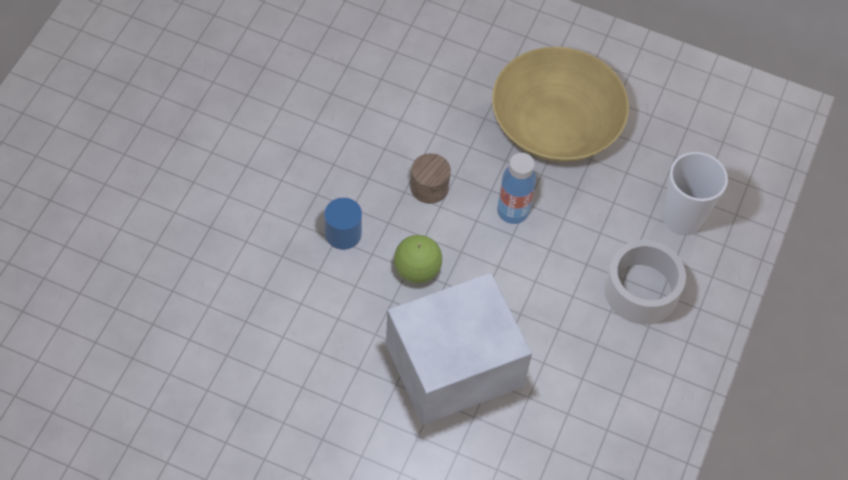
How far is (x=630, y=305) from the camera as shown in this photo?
1.84 metres

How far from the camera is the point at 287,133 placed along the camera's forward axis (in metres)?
1.99

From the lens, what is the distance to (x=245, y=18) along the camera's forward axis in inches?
81.83

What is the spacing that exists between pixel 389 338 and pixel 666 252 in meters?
0.36

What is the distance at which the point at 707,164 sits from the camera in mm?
1886

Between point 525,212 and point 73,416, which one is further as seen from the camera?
point 525,212

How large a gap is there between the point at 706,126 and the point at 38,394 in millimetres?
932

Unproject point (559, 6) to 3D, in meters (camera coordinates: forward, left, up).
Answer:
(2.115, -0.190, 0.328)

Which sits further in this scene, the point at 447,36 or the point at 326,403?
the point at 447,36

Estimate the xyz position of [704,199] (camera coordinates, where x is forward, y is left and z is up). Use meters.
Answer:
(1.843, -0.343, 0.050)

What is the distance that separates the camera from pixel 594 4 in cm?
329.6

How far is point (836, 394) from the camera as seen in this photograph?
112.27 inches

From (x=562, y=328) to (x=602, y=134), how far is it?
0.29 metres

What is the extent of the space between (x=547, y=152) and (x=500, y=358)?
360 mm

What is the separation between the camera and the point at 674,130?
2.02 meters

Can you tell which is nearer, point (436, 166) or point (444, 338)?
point (444, 338)

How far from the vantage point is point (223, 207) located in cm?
192.5
